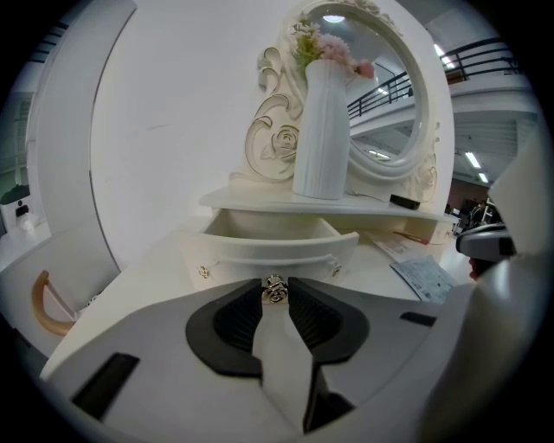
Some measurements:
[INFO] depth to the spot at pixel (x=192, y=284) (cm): 13.1
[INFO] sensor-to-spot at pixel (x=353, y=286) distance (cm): 14.4
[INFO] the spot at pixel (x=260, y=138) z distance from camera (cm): 23.7
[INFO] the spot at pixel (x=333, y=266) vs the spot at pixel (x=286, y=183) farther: spot at pixel (x=286, y=183)
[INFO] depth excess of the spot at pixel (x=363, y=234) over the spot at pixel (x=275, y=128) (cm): 5.4
